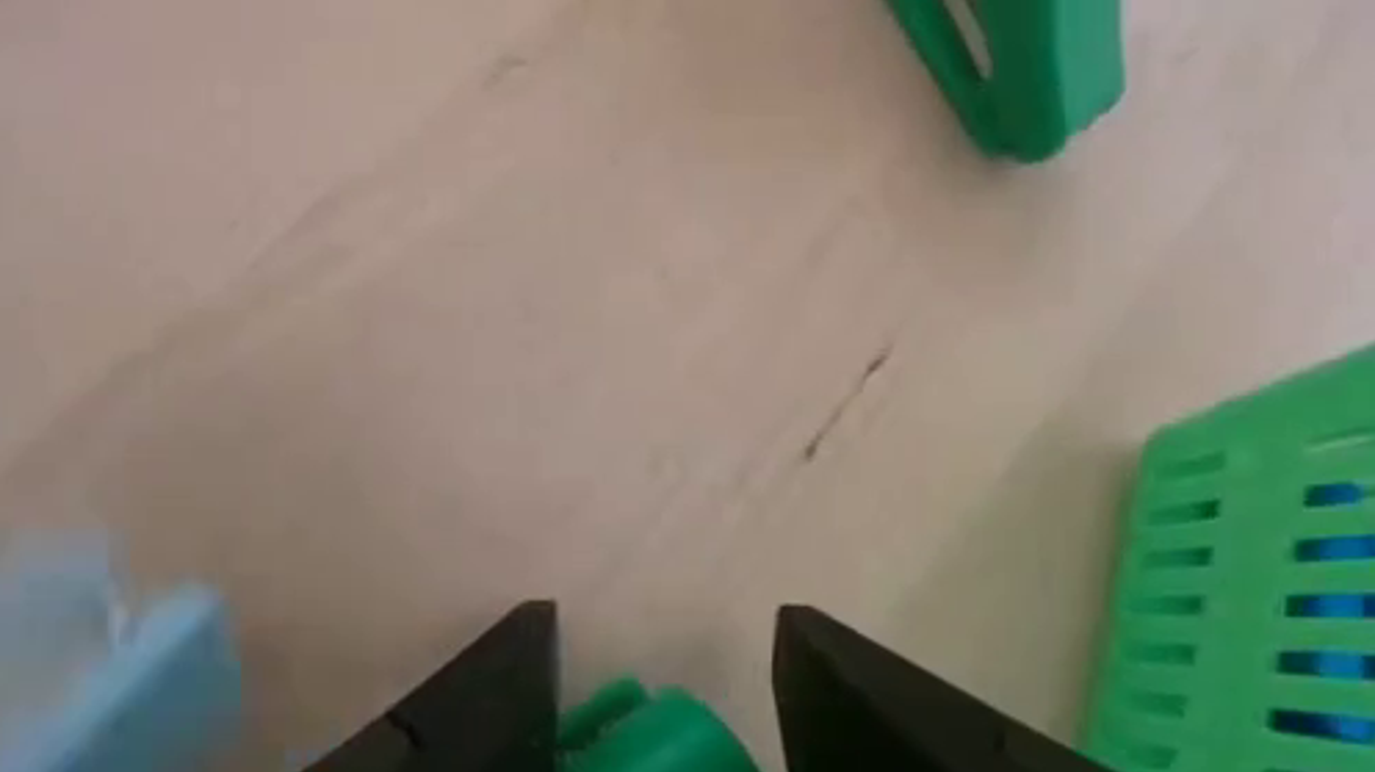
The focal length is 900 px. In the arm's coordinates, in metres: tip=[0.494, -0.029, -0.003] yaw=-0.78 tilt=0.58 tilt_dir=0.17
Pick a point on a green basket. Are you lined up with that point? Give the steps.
Green basket: pixel (1287, 693)
Spot straight below the gripper: (663, 648)
Gap right in the picture ≈ 0.069 m
Gap up in the picture ≈ -0.005 m
Picture right, in the arm's axes = (cos(yaw), sin(yaw)) = (cos(-0.78), sin(-0.78)) = (0.711, -0.703)
Picture up, in the arm's axes = (-sin(yaw), cos(yaw)) = (0.703, 0.711)
Move = gap right × picture right + gap up × picture up = 0.069 × (0.711, -0.703) + (-0.005) × (0.703, 0.711) = (0.046, -0.052) m
Goal = tip + move = (0.494, -0.029) + (0.046, -0.052) = (0.540, -0.081) m
Length of the move = √(0.046² + (-0.052)²) = 0.069 m
Lined up (within 0.02 m)? 0.069 ≥ 0.02, so no
